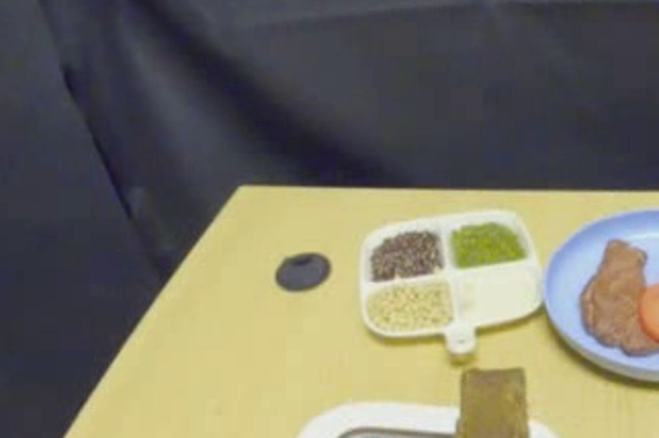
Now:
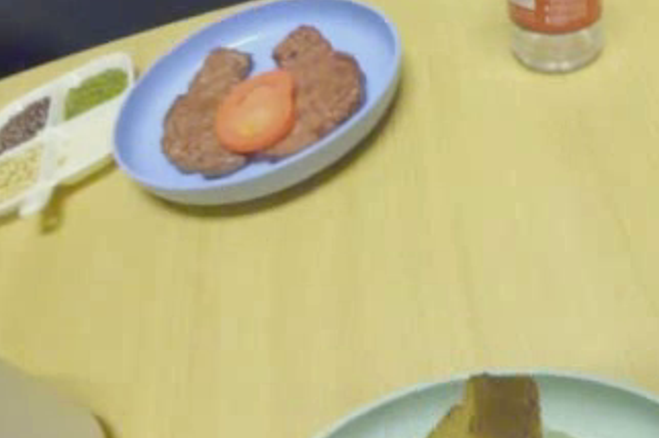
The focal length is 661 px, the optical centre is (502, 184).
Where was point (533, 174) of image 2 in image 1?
out of view
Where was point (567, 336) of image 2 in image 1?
out of view
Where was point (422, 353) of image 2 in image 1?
out of view
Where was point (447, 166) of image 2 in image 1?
out of view
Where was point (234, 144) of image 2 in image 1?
out of view
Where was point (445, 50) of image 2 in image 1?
out of view
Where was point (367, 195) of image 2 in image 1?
out of view
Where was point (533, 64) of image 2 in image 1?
out of view
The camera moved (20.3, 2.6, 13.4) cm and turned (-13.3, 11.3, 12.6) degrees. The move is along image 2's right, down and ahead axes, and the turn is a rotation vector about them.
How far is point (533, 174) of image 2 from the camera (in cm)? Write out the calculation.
Same point in image 1: out of view, so can't triangulate
Depth by eye: about 37.1 cm
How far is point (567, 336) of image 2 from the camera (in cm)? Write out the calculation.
Same point in image 1: out of view, so can't triangulate
Depth by eye: about 29.2 cm
